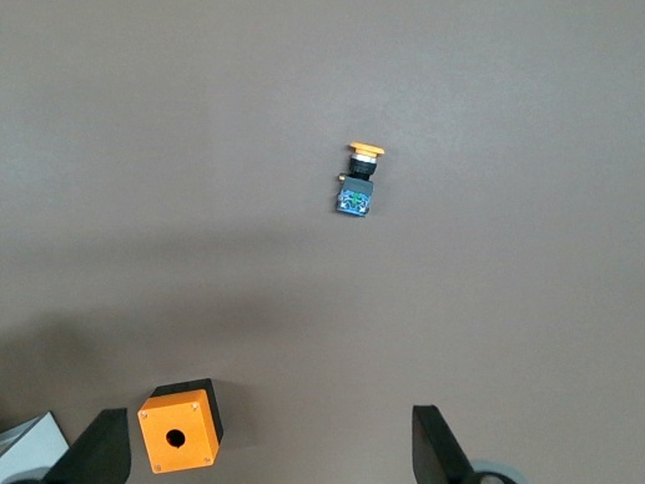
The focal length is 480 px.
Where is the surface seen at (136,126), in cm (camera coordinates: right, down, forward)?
(-21.3, -13.2, 54.1)

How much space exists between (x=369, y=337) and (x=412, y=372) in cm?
6.8

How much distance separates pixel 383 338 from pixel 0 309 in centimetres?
47.0

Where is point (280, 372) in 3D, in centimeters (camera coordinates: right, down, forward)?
(-5.2, 15.9, 58.8)

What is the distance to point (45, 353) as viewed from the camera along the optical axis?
58.3 centimetres

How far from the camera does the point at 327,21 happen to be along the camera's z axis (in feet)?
1.720

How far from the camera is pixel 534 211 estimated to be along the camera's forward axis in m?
0.558

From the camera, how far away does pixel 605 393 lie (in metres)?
0.592

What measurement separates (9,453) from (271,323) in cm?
31.3

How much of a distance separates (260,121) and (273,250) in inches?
5.81

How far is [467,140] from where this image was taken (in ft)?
1.787

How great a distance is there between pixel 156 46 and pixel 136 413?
442mm

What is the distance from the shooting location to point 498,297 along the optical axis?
573 millimetres

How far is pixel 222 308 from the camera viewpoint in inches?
22.65

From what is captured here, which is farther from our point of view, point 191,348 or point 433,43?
point 191,348

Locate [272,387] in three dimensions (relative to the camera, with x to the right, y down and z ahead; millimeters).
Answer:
(-62, 179, 591)

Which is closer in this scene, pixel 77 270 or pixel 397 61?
pixel 397 61

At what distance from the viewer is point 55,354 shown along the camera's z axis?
58.4cm

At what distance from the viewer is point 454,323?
57.8cm

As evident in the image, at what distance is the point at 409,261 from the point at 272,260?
0.160 m

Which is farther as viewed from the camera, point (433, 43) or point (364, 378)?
point (364, 378)
